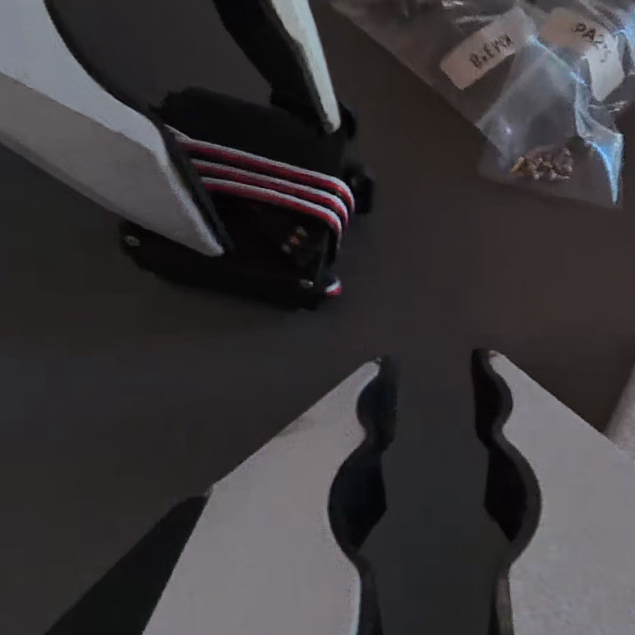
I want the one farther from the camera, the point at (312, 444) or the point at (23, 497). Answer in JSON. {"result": "point at (23, 497)"}
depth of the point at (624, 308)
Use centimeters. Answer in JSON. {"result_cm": 17}
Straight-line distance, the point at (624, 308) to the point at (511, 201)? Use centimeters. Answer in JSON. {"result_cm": 4}
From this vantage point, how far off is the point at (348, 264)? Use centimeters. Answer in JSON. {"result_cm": 17}
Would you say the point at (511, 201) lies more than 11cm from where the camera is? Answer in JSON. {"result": true}
